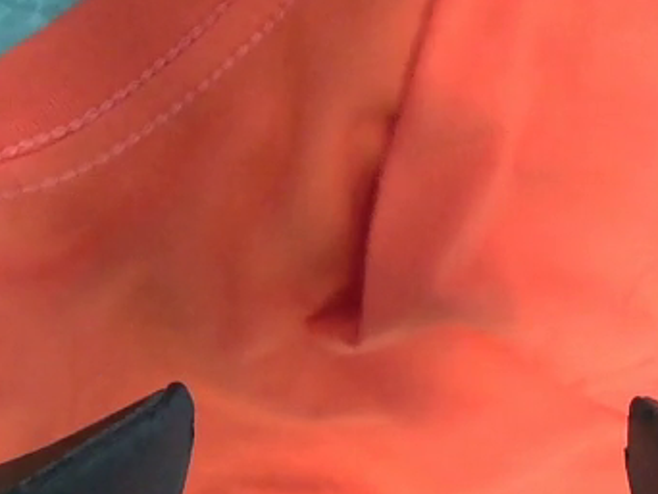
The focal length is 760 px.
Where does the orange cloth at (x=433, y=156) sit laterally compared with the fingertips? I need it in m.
0.004 m right.

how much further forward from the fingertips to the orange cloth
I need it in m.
0.072 m.

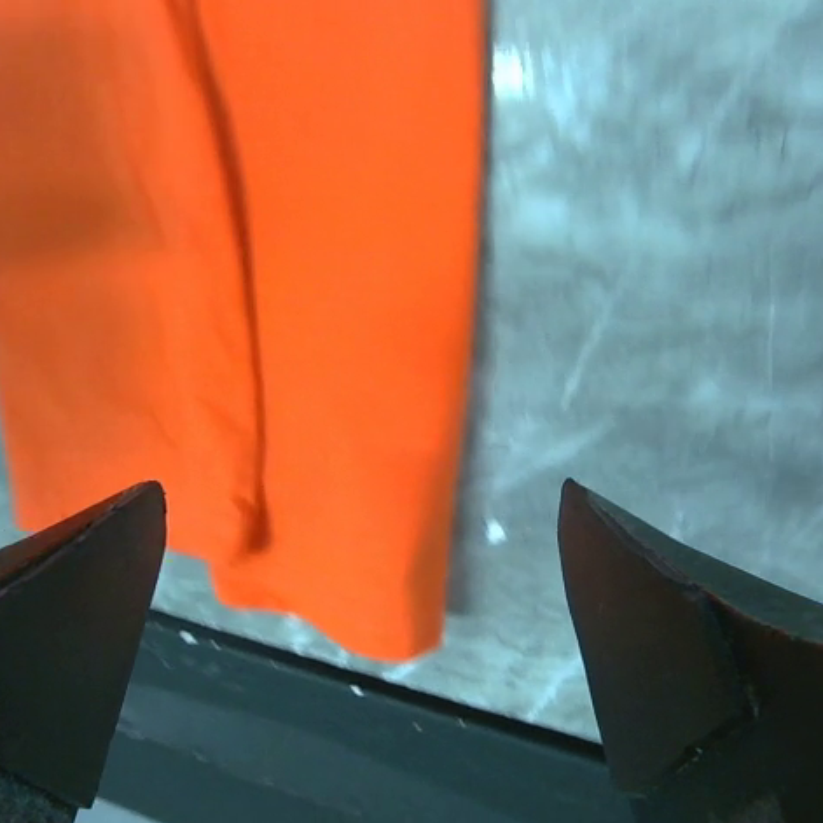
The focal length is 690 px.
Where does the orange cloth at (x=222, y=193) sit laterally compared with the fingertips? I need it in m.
0.047 m left.

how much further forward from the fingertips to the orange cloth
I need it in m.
0.113 m.

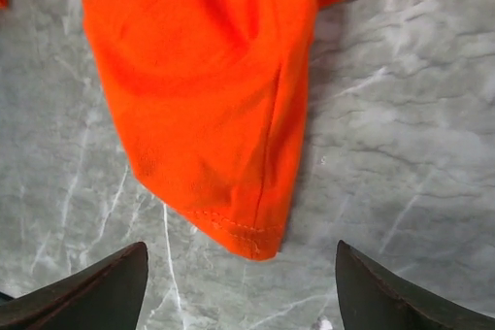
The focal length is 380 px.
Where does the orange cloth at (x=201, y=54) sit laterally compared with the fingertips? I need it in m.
0.014 m left.

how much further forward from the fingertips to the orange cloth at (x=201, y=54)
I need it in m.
0.049 m.

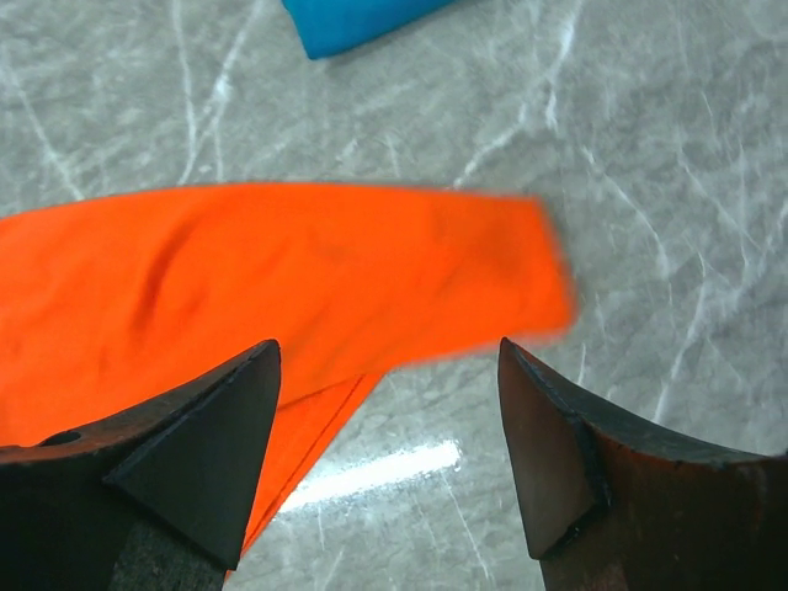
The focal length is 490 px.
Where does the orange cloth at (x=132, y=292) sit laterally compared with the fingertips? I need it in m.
0.185 m left.

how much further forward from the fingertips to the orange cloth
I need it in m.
0.132 m.

